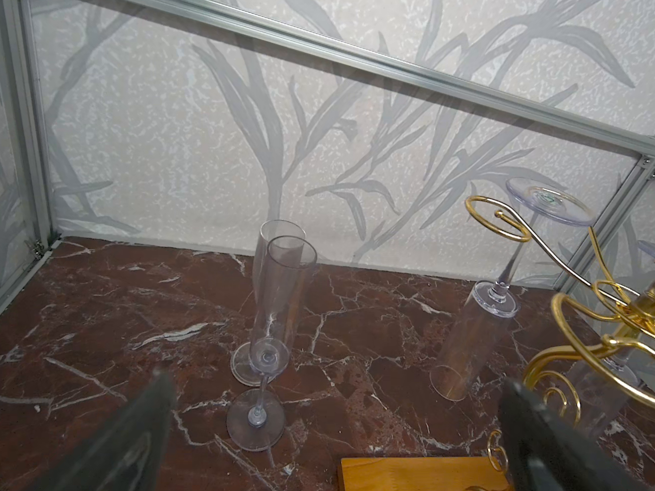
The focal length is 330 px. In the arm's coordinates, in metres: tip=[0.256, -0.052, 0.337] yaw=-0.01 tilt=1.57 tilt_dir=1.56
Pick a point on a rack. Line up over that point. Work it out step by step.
Rack: pixel (631, 321)
Spot straight below the gripper: below the image
Offset right in the image ~ 0.189 m
Offset up in the image ~ 0.087 m
Image right, in the arm's axes = (cos(yaw), sin(yaw)) = (cos(-0.01), sin(-0.01)) = (1.000, -0.010)
Image up, in the arm's axes = (-sin(yaw), cos(yaw)) = (0.010, 1.000)
Move = offset right * image right + offset up * image up = 0.189 * (1.000, -0.010) + 0.087 * (0.010, 1.000) = (0.190, 0.085) m
Goal = tip + move = (0.256, -0.052) + (0.190, 0.085) = (0.446, 0.033) m
Distance to move = sqrt(0.190**2 + 0.085**2) = 0.208 m
Lined up already (within 0.02 m)? 0.208 >= 0.02, so no
